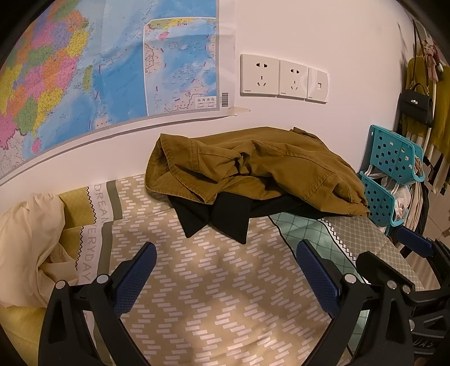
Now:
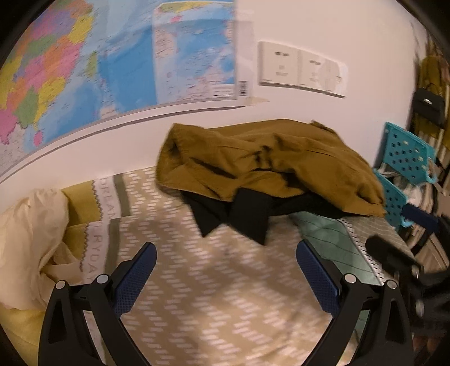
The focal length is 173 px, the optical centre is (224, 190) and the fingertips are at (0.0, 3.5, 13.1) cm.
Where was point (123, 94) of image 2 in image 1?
[116, 106]
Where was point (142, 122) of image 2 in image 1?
[133, 132]
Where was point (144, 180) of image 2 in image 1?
[135, 186]
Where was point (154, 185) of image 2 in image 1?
[144, 191]
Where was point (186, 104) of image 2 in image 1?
[172, 115]
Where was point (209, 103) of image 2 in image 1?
[194, 114]
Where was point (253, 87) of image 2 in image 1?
[235, 97]
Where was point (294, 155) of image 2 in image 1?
[272, 160]
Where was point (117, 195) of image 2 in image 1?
[110, 201]
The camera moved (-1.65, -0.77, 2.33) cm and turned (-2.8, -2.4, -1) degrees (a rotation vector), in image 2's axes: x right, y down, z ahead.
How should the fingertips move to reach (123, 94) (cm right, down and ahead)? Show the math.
Same point in image 1: (116, 106)
Lens distortion: too large to triangulate
Depth: about 21.7 cm
Right of the camera: about -16.6 cm
Down from the camera: about -15.7 cm
From the fingertips = (right, down, depth) - fingertips = (-16.6, -15.7, 21.7) - (0.0, 3.5, 13.1) = (-16.6, -19.2, 8.6) cm
Is that point where the fingertips would close? no
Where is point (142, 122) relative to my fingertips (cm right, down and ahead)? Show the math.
Same point in image 1: (133, 132)
Lens distortion: too large to triangulate
Depth: about 25.4 cm
Right of the camera: about -13.9 cm
Down from the camera: about -11.5 cm
From the fingertips = (right, down, depth) - fingertips = (-13.9, -11.5, 25.4) - (0.0, 3.5, 13.1) = (-13.9, -15.0, 12.3) cm
Is that point where the fingertips would close? no
